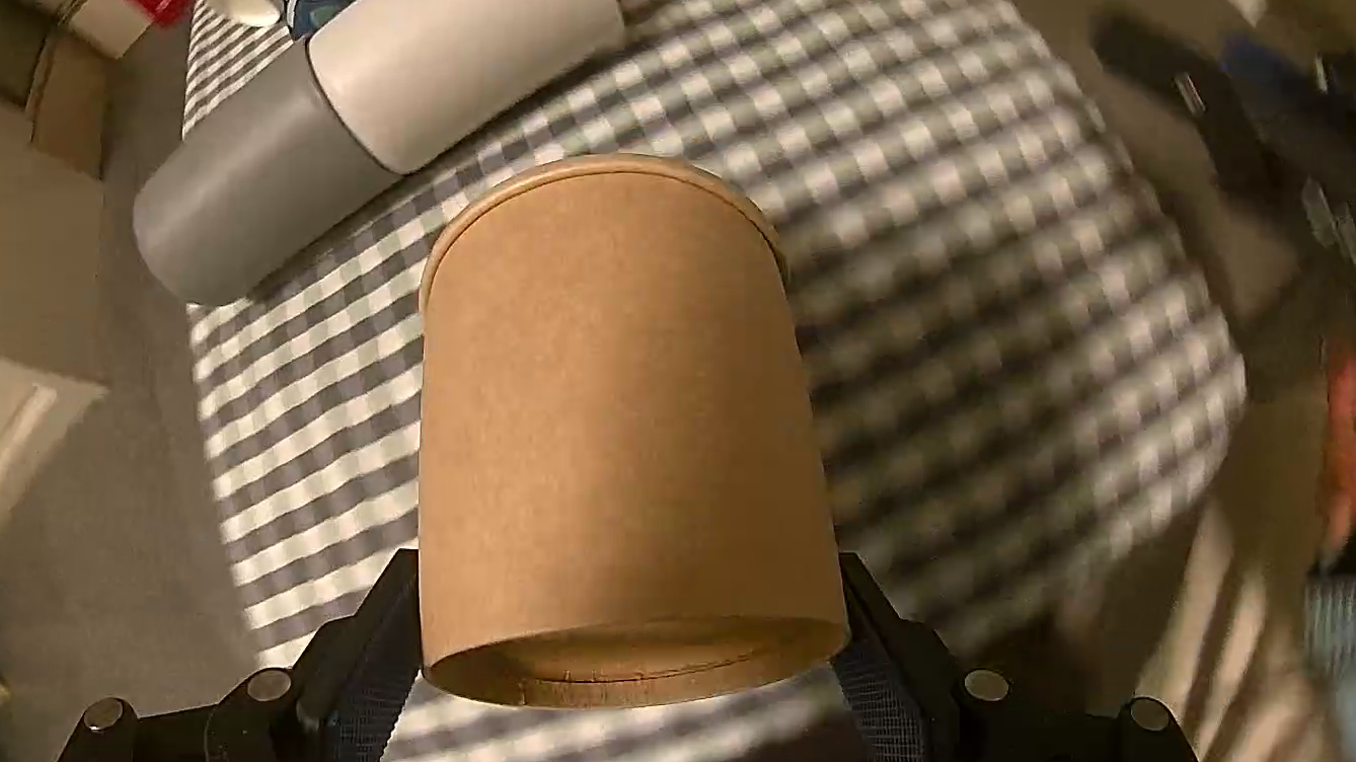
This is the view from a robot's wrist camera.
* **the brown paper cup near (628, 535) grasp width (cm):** 6.4
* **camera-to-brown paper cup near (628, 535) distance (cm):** 7.7
